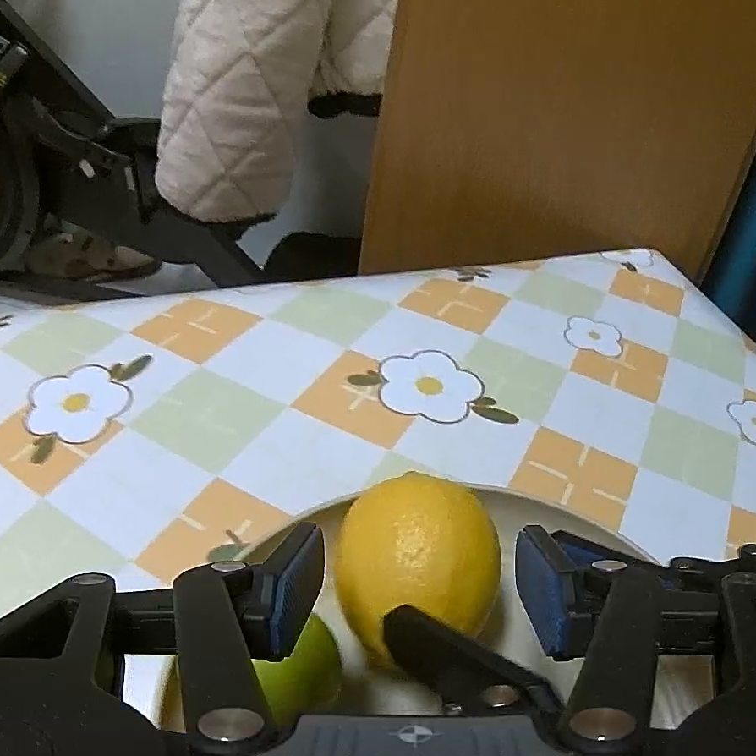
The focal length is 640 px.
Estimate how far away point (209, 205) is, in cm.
66.1
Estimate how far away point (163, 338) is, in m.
0.328
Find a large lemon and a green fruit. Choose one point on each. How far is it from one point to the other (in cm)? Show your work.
Large lemon: pixel (414, 540), depth ≈ 18.4 cm
Green fruit: pixel (306, 682), depth ≈ 16.3 cm
Offset in the image plane ≈ 4.8 cm
Depth offset = 18.4 − 16.3 = 2.1 cm
Straight-line distance = √(offset in the image plane² + depth offset²) = √(4.8² + 2.1²) = 5.2 cm
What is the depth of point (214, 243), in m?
0.954
